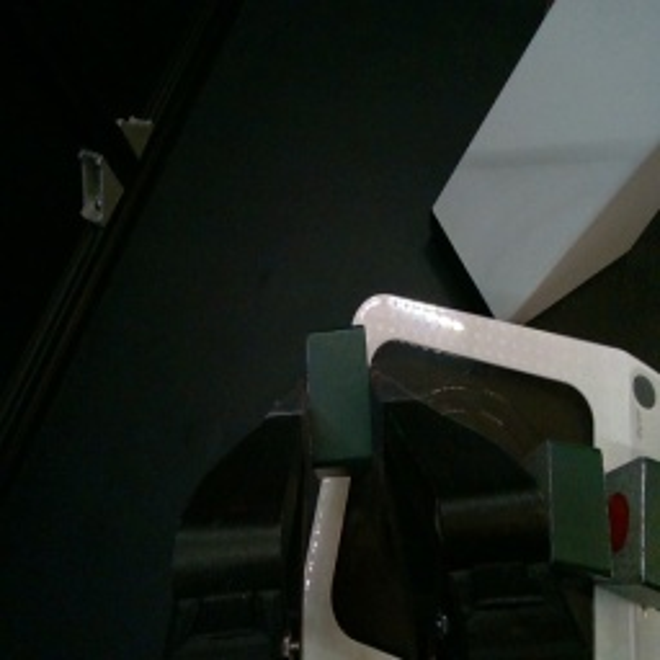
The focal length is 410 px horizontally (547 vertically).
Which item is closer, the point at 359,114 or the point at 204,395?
the point at 204,395

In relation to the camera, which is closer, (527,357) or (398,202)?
(527,357)

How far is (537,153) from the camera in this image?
0.220 meters

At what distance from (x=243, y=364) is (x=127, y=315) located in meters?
0.095

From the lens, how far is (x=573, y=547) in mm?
166

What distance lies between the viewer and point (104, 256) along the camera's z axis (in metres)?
0.302

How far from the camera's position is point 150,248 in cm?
30.9

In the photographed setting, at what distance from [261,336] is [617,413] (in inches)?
8.42

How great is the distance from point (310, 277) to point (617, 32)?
7.64 inches

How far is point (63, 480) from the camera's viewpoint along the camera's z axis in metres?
0.258

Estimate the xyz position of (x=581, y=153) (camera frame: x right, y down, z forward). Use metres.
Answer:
(0.126, -0.068, 0.201)

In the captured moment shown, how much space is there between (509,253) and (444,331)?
0.051m

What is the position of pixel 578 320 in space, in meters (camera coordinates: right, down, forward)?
(0.159, -0.006, 0.257)

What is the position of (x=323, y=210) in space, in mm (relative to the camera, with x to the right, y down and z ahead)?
(-6, -69, 304)

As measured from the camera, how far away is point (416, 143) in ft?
1.037

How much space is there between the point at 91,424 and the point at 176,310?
0.079 m

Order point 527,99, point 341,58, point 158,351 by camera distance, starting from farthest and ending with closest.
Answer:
1. point 341,58
2. point 158,351
3. point 527,99

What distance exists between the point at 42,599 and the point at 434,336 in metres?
0.261

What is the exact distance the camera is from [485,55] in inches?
13.28

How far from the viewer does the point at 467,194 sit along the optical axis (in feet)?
0.852

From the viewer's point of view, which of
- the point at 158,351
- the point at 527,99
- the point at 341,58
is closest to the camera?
the point at 527,99

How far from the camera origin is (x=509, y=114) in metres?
0.234
